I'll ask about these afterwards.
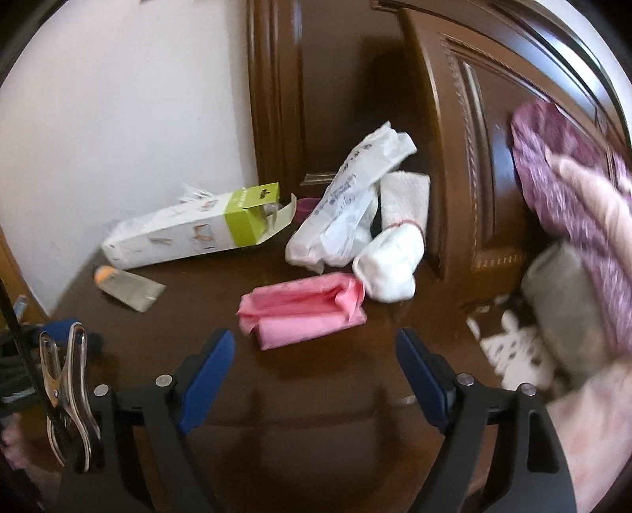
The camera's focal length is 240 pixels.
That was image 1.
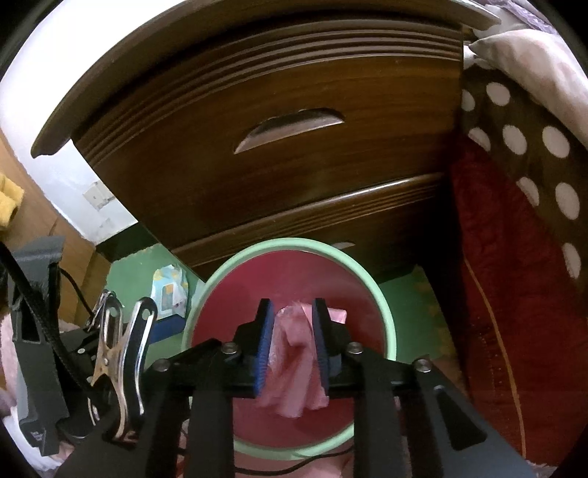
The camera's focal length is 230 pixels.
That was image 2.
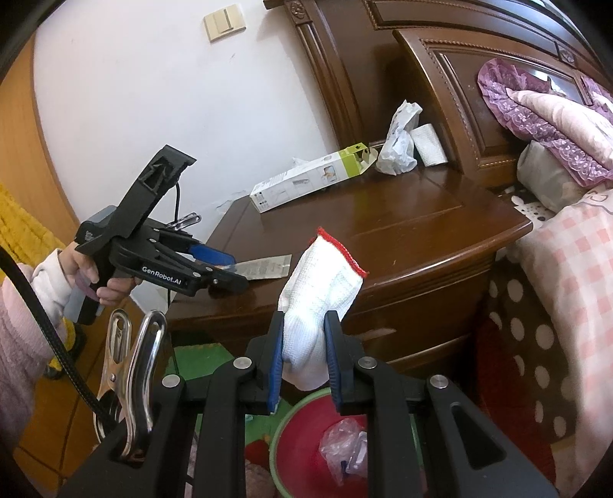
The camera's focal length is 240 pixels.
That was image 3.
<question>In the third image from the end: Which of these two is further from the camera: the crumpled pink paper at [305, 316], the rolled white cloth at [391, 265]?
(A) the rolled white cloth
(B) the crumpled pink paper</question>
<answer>A</answer>
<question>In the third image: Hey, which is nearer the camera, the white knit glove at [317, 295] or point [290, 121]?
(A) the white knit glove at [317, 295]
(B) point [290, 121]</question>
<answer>A</answer>
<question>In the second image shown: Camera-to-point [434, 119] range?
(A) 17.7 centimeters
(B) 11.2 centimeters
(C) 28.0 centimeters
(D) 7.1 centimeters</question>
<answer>A</answer>
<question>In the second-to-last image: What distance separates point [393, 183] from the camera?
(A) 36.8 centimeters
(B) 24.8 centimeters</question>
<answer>B</answer>
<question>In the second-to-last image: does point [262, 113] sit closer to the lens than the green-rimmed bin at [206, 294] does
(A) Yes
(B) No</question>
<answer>A</answer>
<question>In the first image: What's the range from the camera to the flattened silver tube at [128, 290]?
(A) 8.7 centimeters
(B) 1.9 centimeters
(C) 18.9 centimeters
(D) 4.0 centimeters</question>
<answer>C</answer>
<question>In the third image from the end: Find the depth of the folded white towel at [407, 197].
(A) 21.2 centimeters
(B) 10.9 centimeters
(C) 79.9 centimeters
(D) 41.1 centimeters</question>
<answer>A</answer>
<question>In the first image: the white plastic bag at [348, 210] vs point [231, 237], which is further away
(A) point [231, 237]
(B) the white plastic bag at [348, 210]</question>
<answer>A</answer>
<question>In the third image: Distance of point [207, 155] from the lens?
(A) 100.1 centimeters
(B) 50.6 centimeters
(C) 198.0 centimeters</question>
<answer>B</answer>
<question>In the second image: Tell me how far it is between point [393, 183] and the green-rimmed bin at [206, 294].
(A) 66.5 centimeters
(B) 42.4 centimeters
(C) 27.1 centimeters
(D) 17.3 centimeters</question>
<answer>C</answer>
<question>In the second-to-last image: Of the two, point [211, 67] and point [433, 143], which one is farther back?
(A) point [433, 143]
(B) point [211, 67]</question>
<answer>A</answer>
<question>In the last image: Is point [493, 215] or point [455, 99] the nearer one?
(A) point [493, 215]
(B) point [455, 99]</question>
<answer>A</answer>
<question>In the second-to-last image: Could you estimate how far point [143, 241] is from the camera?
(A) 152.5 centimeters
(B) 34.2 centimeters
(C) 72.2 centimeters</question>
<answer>C</answer>
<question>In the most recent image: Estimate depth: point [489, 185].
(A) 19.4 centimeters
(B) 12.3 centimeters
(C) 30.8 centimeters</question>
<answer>C</answer>
